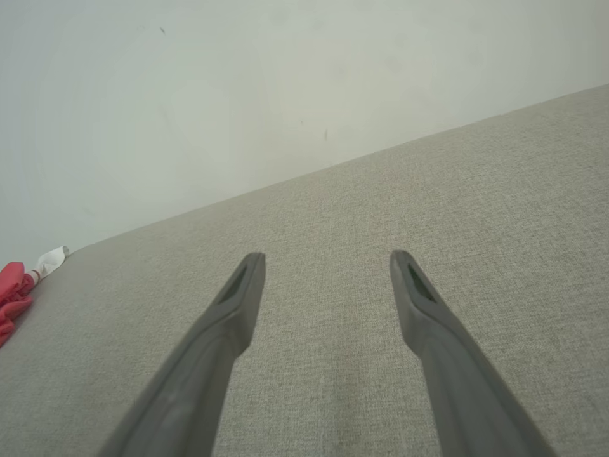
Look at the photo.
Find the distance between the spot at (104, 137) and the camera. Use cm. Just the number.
67.2
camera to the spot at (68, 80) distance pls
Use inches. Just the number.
24.5
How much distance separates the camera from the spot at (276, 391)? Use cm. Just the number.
17.4
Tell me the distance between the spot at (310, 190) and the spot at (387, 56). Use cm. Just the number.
28.9
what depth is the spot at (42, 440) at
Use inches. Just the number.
8.8
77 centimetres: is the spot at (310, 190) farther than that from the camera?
No
